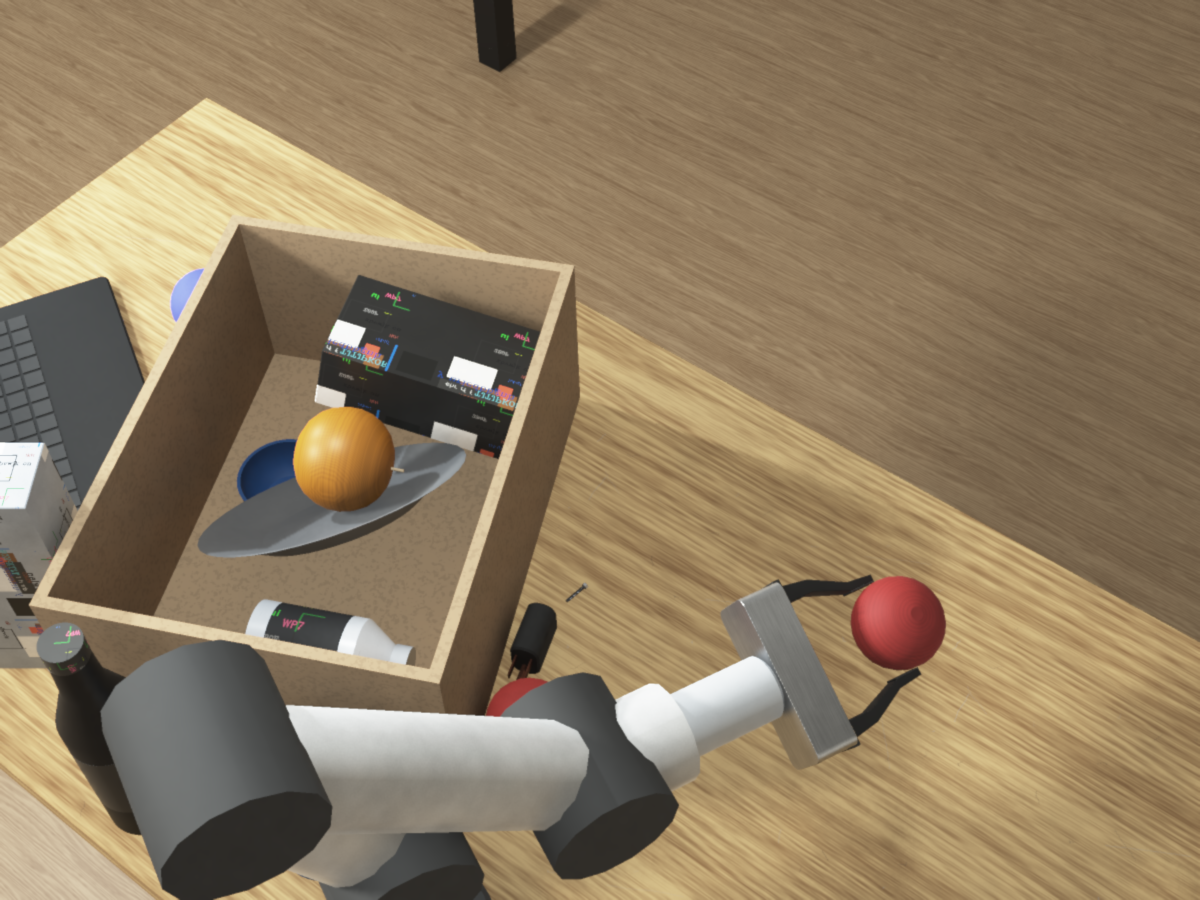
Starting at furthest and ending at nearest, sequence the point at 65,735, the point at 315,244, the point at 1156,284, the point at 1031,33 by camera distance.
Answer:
the point at 1031,33 → the point at 1156,284 → the point at 315,244 → the point at 65,735

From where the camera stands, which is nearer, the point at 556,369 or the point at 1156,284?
the point at 556,369

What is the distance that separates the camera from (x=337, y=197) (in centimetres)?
159.3

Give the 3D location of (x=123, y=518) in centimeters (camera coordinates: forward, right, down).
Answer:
(120.3, -36.6, 5.3)

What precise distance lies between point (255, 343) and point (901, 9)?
2.202 m

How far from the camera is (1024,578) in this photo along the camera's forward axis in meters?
1.298

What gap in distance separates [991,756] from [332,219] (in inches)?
32.52

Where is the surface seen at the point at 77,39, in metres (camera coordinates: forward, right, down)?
(3.219, -1.075, -0.845)

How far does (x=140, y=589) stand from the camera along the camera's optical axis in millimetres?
1255

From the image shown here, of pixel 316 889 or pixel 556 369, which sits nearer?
pixel 316 889

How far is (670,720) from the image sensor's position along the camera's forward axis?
1.015 m

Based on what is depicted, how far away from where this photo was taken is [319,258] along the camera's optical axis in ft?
4.401

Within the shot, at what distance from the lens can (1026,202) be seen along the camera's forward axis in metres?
2.876

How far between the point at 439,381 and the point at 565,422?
16.0 cm

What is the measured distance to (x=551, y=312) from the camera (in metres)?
1.260

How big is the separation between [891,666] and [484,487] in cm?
42.2

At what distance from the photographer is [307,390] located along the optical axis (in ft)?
4.702

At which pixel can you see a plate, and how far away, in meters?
(309, 521), 1.250 meters
